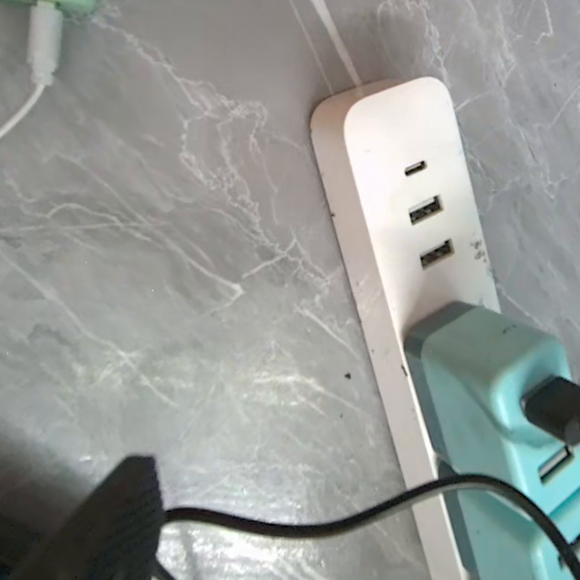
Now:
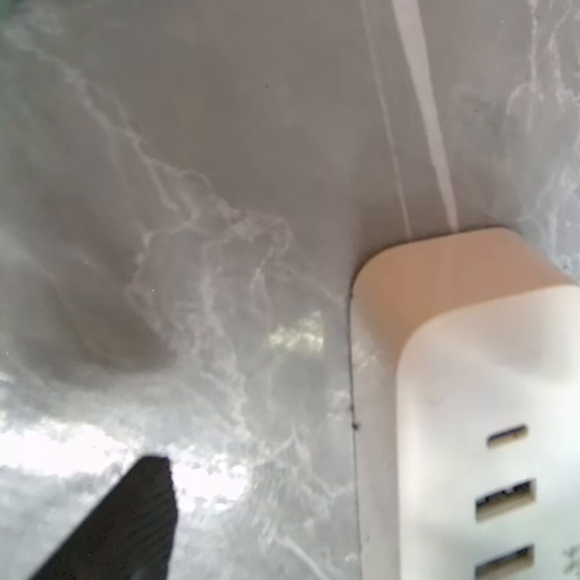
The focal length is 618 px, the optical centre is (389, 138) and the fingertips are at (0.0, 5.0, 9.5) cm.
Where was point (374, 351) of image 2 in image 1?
[327, 139]
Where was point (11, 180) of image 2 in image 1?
[109, 100]
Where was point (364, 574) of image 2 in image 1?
[358, 319]
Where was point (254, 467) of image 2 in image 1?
[275, 262]
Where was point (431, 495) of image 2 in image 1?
[382, 210]
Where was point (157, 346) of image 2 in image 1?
[203, 189]
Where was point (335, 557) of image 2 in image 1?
[339, 321]
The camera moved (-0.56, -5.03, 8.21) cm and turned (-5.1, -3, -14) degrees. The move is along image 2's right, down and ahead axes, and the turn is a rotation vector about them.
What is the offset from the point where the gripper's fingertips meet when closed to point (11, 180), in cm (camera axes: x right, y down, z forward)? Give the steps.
In image 1: (109, 100)
Lens distortion: small
Without the rotation = (109, 100) rotated by (5.1, 3, 14) degrees = (167, -16)
Disparity in y = -16 − 180 = -196 px
Pixels from centre = -16 − 138 = -154 px
Depth = (focal length × move down − pixels from centre × move ahead) ÷ disparity = (618 × (-5.03) − (-154) × 8.21) ÷ (-196) = (-3108.54 − (-1264.34)) ÷ (-196) = -1844.2 ÷ (-196) = 9.4 cm
Right of the camera = (x − centre x) × depth ÷ focal length = (11 − 389) × 9.4 ÷ 618 = -5.7 cm
Down from the camera = (y − centre y) × depth ÷ focal length = (180 − 138) × 9.4 ÷ 618 = 0.6 cm
From the fingertips = (right, down, depth) − fingertips = (-5.7, 0.6, 9.4) − (0.0, 5.0, 9.5) = (-5.7, -4.4, -0.1) cm
If I closed now, would that point be between the fingertips? no
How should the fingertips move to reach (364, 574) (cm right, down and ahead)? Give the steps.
In image 1: (358, 319)
Lens distortion: small
Without the rotation = (358, 319) rotated by (5.1, 3, 14) degrees = (355, 252)
Disparity in y = 252 − 574 = -322 px
Pixels from centre = 252 − 138 = 114 px
Depth = (focal length × move down − pixels from centre × move ahead) ÷ disparity = (618 × (-5.03) − 114 × 8.21) ÷ (-322) = (-3108.54 − 935.94) ÷ (-322) = -4044.48 ÷ (-322) = 12.6 cm
Right of the camera ≈ -0.5 cm
Down from the camera ≈ 8.3 cm
From the fingertips = (right, down, depth) − fingertips = (-0.5, 8.3, 12.6) − (0.0, 5.0, 9.5) = (-0.5, 3.3, 3.1) cm
If I closed now, would that point be between the fingertips? no
